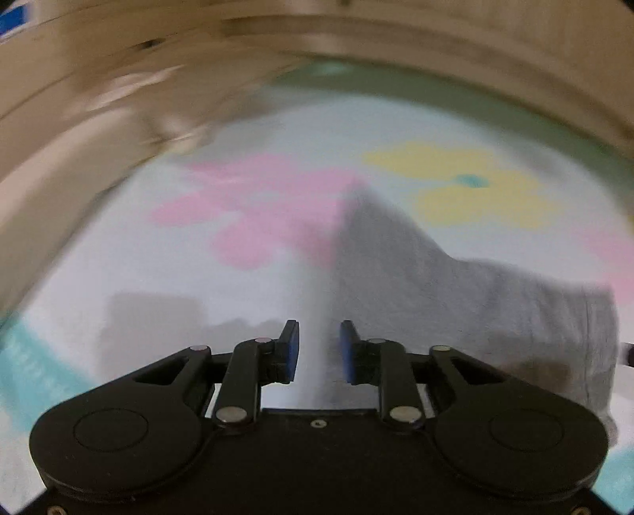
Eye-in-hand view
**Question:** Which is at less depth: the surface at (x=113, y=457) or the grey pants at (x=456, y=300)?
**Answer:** Going with the surface at (x=113, y=457).

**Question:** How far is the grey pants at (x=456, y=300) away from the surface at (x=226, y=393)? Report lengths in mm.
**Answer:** 254 millimeters or so.

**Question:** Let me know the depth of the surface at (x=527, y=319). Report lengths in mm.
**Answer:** It's roughly 255 millimeters from the lens.

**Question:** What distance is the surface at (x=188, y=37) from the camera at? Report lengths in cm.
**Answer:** Looks like 62.7 centimeters.

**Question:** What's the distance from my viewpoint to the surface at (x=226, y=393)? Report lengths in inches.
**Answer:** About 2.6 inches from the camera.

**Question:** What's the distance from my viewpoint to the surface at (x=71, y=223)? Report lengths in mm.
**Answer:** It's 288 millimeters away.

